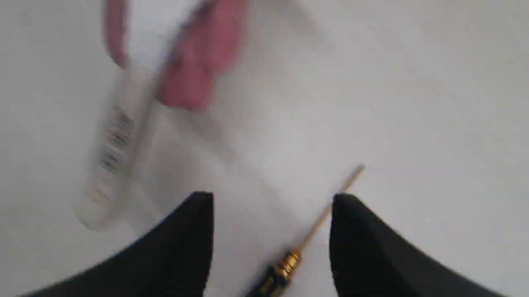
TCP to the screwdriver seen at 284,263 along tool axis: 112 mm
left-right and up-down from the tool axis to the screwdriver seen at 284,263: right 11 mm, then down 112 mm
